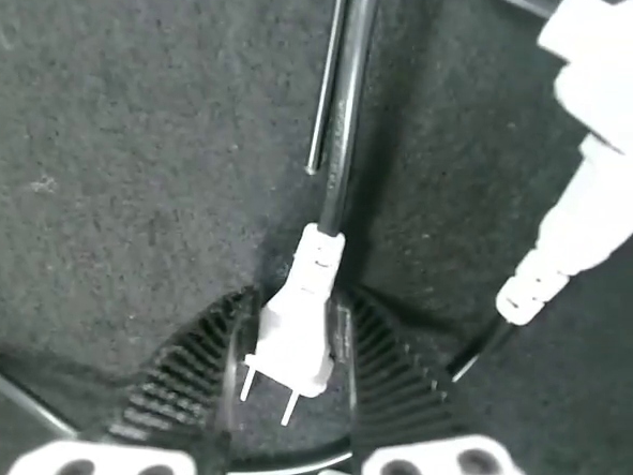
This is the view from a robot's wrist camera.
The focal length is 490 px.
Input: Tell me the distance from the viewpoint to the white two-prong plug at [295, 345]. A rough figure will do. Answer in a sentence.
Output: Along the camera's viewing axis, the white two-prong plug at [295, 345] is 5 in out.
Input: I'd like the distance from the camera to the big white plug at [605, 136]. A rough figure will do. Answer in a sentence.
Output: The depth of the big white plug at [605, 136] is 3 in.
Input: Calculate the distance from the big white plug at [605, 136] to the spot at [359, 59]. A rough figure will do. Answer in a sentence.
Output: Measured in 3D, the distance from the big white plug at [605, 136] to the spot at [359, 59] is 2 in.
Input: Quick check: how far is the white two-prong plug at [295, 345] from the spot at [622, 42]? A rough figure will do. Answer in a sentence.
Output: The distance separating the white two-prong plug at [295, 345] and the spot at [622, 42] is roughly 3 in.
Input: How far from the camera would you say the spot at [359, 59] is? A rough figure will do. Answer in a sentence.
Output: Looking through the camera, the spot at [359, 59] is about 4 in away.
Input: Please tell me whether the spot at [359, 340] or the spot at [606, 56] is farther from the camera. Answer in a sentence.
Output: Of the spot at [359, 340] and the spot at [606, 56], the one farther from the camera is the spot at [359, 340].
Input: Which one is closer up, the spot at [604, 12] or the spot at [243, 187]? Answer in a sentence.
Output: Of the two, the spot at [604, 12] and the spot at [243, 187], the one nearest the camera is the spot at [604, 12].
